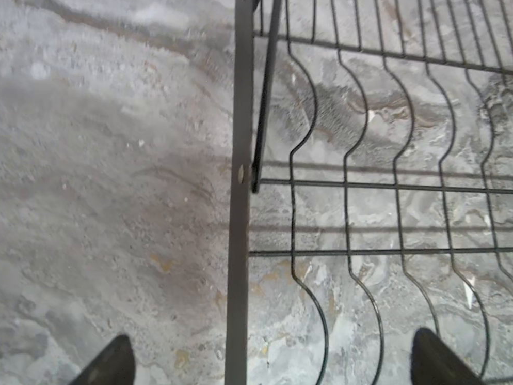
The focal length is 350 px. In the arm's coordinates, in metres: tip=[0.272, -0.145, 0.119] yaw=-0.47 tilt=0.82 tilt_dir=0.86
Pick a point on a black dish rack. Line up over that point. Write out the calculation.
Black dish rack: pixel (466, 202)
Going straight down, the gripper lands at: (219, 317)
Gap right in the picture ≈ 0.178 m
Gap up in the picture ≈ 0.068 m
Picture right, in the arm's axes = (cos(yaw), sin(yaw)) = (cos(-0.47), sin(-0.47)) = (0.892, -0.453)
Picture up, in the arm's axes = (-sin(yaw), cos(yaw)) = (0.453, 0.892)
Move = gap right · picture right + gap up · picture up = 0.178 · (0.892, -0.453) + 0.068 · (0.453, 0.892) = (0.190, -0.020) m
Target = tip + move = (0.272, -0.145) + (0.190, -0.020) = (0.462, -0.165) m
Length of the move = √(0.190² + (-0.020)²) = 0.191 m
Lined up already (within 0.02 m)? 0.191 ≥ 0.02, so no
